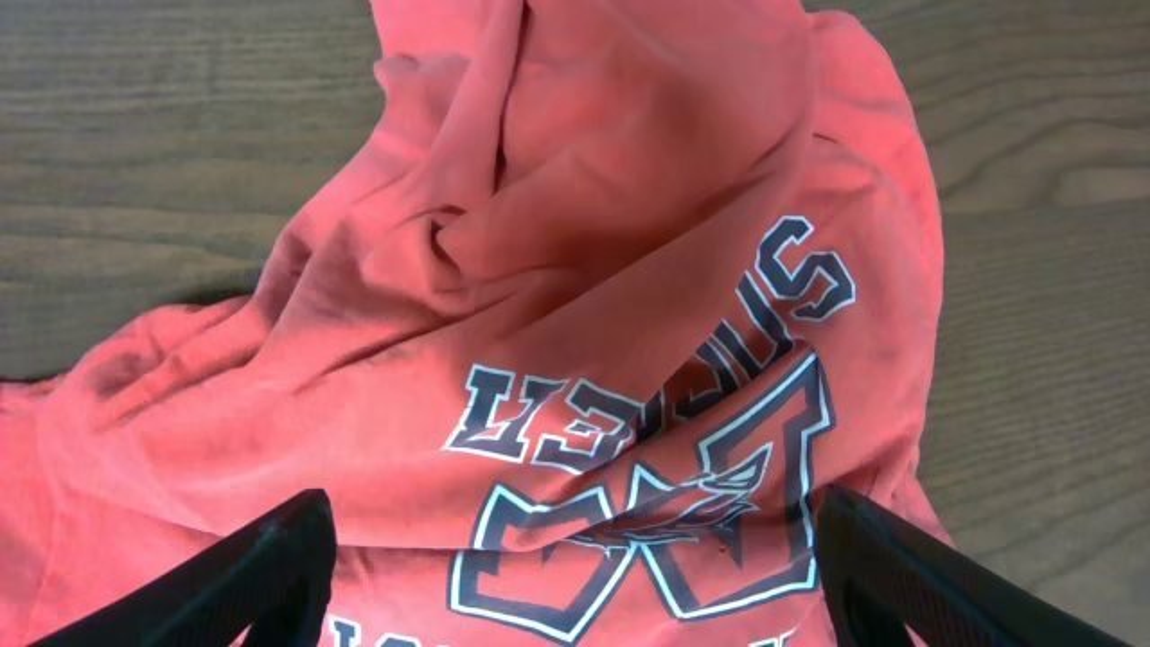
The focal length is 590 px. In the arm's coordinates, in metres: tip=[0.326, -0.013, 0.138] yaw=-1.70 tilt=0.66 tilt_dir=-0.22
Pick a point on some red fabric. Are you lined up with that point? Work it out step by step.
Red fabric: pixel (617, 236)
Going straight down, the gripper lands at: (548, 493)
Gap right in the image ≈ 0.024 m
Gap up in the image ≈ 0.091 m
Image right, in the arm's axes = (cos(yaw), sin(yaw)) = (cos(-1.70), sin(-1.70)) = (-0.129, -0.992)
Image up, in the arm's axes = (-sin(yaw), cos(yaw)) = (0.992, -0.129)
Move = gap right * image right + gap up * image up = 0.024 * (-0.129, -0.992) + 0.091 * (0.992, -0.129) = (0.087, -0.036) m
Target = tip + move = (0.326, -0.013) + (0.087, -0.036) = (0.413, -0.049) m
Length of the move = sqrt(0.087^2 + (-0.036)^2) = 0.094 m
Lined up (within 0.02 m)? 0.094 >= 0.02, so no
